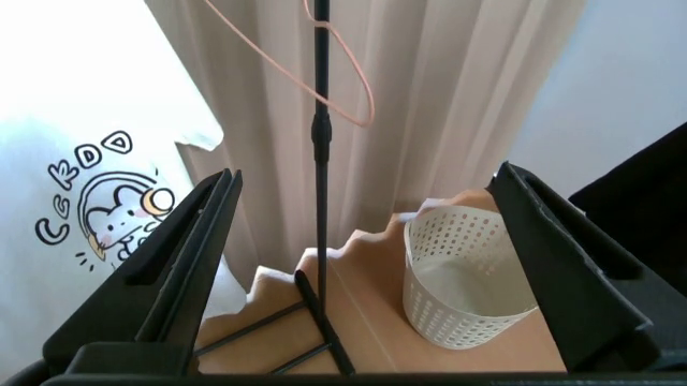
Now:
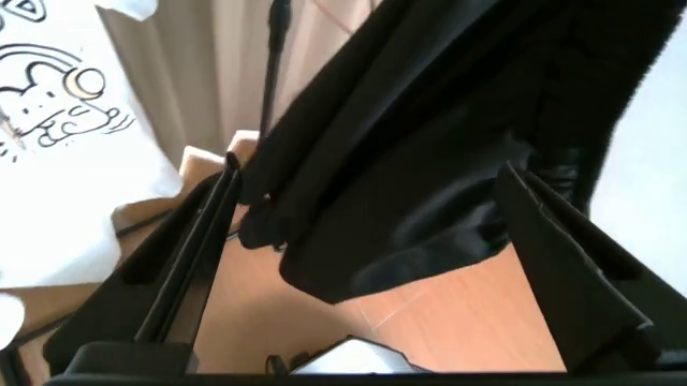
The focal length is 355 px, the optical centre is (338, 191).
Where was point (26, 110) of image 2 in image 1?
[110, 227]
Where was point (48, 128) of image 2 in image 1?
[127, 243]
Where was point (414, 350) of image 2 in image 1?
out of view
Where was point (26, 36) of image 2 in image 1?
[116, 166]
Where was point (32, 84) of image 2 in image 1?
[118, 204]
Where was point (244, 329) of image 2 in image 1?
out of view
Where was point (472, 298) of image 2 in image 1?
out of view
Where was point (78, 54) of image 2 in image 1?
[154, 177]
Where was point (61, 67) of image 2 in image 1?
[141, 188]
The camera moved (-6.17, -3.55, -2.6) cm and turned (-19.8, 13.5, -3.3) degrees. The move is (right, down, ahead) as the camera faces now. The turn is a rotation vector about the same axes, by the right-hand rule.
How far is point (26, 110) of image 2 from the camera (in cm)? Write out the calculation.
Match in image 1: (110, 227)
Lens distortion: small
With the camera's turn undone = (110, 227) rotated by (19.8, -13.5, 3.3) degrees = (-43, 76)
Parallax in x = -43 - 26 = -69 px
Pixels from centre = -43 - 338 = -381 px
Depth = (focal length · move right - pixels from centre · move ahead) / parallax = (355 · (-6.17) - (-381) · (-2.6)) / (-69) = (-2190.35 - 990.6) / (-69) = -3180.95 / (-69) = 46.1 cm
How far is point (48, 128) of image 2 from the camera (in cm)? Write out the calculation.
Match in image 1: (127, 243)
Lens distortion: small
With the camera's turn undone = (127, 243) rotated by (19.8, -13.5, 3.3) degrees = (-13, 98)
Parallax in x = -13 - 48 = -61 px
Pixels from centre = -13 - 338 = -351 px
Depth = (focal length · move right - pixels from centre · move ahead) / parallax = (355 · (-6.17) - (-351) · (-2.6)) / (-61) = (-2190.35 - 912.6) / (-61) = -3102.95 / (-61) = 50.9 cm
